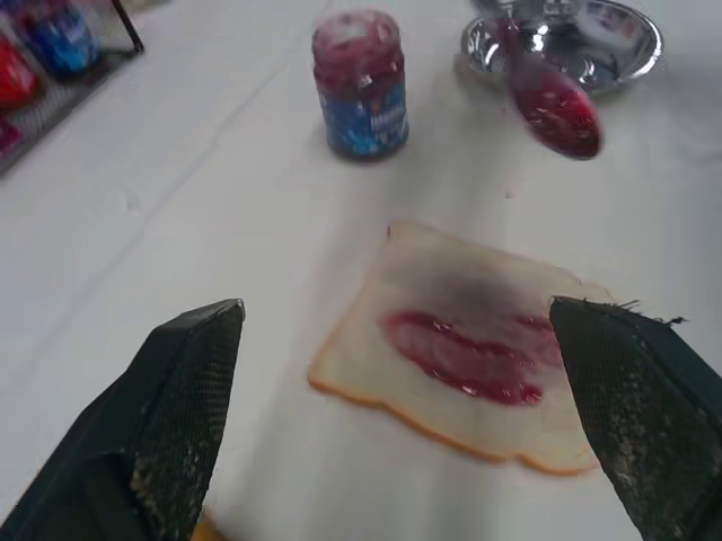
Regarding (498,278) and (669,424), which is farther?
(498,278)

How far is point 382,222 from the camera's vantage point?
0.27 m

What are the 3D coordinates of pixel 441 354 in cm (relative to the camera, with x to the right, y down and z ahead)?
(3.8, 3.7, 20.9)

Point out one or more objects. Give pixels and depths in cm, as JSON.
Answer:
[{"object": "jam jar", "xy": [361, 81], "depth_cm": 26.0}]

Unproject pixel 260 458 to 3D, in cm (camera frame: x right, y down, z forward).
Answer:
(-4.5, 8.2, 19.8)

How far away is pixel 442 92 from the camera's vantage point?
1.129 feet

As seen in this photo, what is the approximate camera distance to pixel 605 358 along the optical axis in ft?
0.27

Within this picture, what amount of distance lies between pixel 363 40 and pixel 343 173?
0.08m

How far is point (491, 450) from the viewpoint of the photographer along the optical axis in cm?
18.2

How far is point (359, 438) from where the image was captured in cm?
19.8

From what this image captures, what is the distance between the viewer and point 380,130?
290mm

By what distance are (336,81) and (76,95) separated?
29.0cm

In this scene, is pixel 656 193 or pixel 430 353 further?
pixel 656 193

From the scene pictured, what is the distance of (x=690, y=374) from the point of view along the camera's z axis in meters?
0.06

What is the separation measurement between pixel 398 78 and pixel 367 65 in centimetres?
2.5

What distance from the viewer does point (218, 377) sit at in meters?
0.08

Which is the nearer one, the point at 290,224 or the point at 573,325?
the point at 573,325
